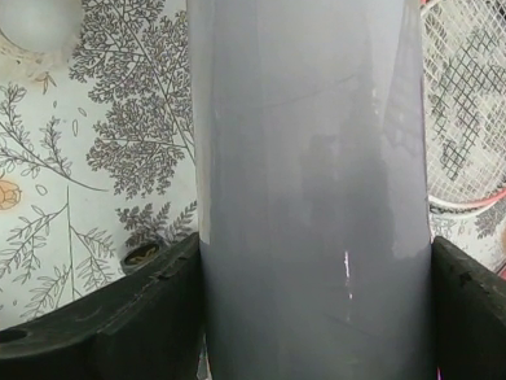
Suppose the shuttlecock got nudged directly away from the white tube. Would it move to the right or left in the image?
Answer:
Left.
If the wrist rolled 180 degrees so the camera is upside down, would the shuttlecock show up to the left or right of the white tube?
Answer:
Right.
